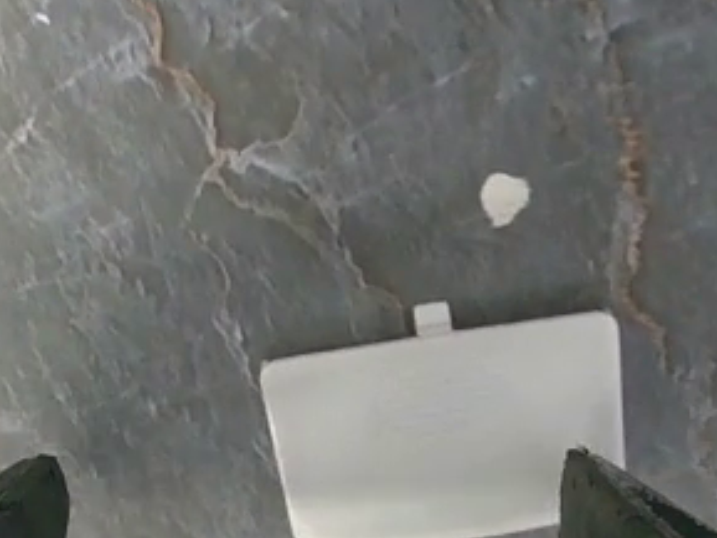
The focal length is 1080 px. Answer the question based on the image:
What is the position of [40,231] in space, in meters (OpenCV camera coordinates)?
(-0.041, -0.005, 0.137)

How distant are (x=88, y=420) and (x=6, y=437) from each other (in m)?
0.012

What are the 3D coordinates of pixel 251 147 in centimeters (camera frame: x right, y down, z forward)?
(-1.3, -1.5, 13.3)

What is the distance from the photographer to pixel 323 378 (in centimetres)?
15.0

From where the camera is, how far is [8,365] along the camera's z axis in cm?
14.6

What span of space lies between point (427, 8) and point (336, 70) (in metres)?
0.013

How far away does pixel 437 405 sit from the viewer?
0.153 meters

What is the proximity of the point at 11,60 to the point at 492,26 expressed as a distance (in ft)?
0.185

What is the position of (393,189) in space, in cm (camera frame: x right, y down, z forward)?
(0.4, -1.0, 13.7)

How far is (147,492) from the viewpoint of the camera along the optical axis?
6.27 inches

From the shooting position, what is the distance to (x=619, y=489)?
12.3 centimetres

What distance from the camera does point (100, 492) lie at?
15.9cm

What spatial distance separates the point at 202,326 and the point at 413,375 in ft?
0.099

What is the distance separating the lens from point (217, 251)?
0.140 meters

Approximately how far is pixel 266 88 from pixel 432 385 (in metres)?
0.049

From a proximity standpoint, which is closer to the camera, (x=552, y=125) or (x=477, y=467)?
(x=552, y=125)

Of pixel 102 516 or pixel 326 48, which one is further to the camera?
pixel 102 516

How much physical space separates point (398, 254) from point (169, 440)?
4.4cm

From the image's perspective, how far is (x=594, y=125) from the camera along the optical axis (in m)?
0.135

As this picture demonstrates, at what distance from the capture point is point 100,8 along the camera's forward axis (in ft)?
0.407
